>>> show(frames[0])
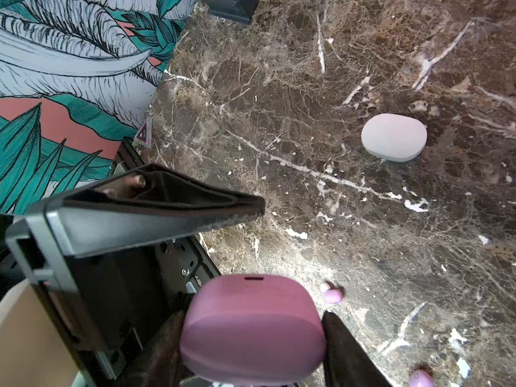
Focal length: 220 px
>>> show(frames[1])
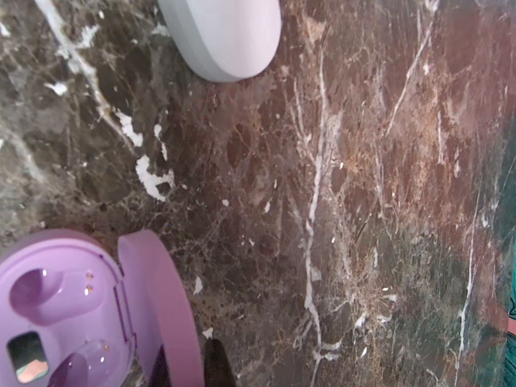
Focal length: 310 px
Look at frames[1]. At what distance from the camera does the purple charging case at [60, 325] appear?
~8.1 cm

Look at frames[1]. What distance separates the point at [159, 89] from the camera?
~12.1 cm

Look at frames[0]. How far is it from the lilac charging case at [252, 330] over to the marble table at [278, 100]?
~31.9 cm

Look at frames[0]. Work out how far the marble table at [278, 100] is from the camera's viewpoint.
~34.0 cm

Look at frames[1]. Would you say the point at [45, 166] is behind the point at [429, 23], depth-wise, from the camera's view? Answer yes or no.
no

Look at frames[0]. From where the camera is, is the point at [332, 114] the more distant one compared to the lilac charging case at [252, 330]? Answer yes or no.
yes

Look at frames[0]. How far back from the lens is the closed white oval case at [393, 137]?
~23.1 cm

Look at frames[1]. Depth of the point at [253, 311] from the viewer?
~18.3 cm

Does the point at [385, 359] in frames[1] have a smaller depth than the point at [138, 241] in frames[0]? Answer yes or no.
no

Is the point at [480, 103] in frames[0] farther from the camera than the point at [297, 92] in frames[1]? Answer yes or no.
yes

